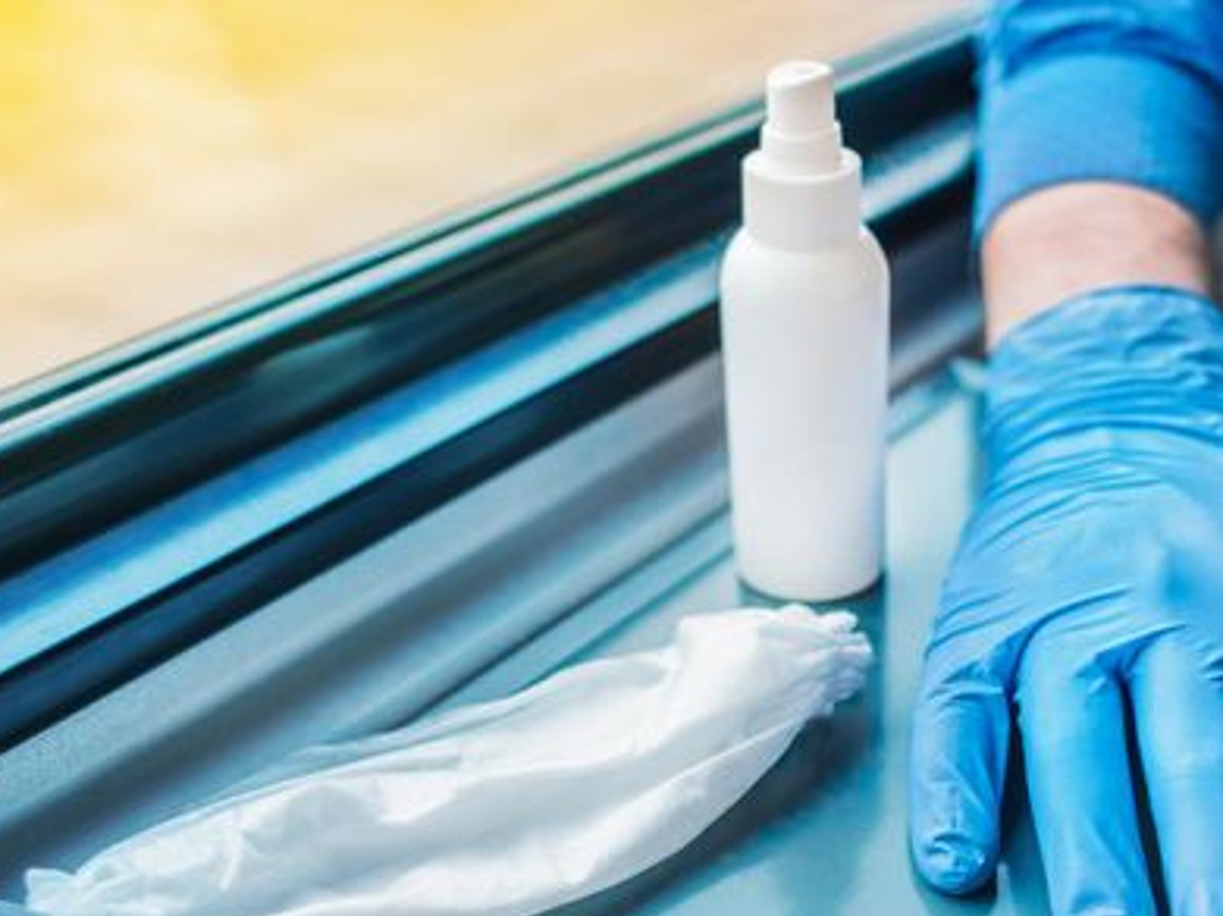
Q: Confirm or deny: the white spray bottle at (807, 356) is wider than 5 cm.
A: No.
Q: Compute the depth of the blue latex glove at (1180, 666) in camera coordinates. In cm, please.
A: 44.4 cm.
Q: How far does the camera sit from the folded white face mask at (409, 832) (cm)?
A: 43.1 cm.
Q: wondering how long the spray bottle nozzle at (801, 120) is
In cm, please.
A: 2.4 cm.
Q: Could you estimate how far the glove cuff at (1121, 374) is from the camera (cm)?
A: 53.9 cm.
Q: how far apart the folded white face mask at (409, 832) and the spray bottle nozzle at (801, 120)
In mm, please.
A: 171 mm.
